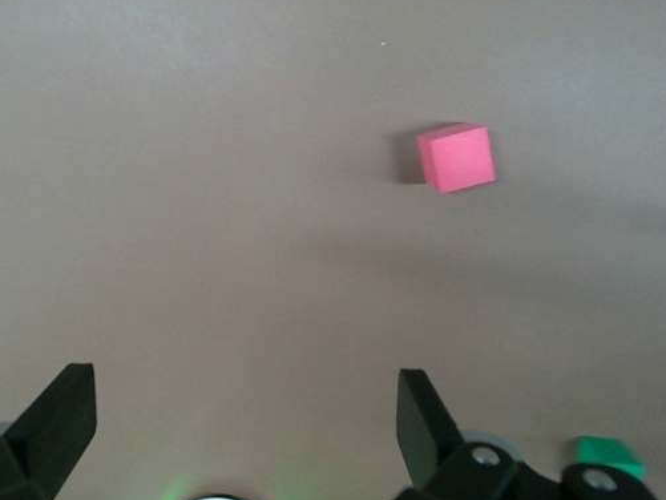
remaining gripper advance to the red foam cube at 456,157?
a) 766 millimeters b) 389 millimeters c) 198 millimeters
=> b)
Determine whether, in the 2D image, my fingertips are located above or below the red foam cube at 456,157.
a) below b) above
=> a)
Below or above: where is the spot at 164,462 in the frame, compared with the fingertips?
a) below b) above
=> a)
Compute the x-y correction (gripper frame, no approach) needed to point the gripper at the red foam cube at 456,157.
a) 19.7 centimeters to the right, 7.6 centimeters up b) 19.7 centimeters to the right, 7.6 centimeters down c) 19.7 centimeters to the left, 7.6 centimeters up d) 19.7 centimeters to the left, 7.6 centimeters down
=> a)
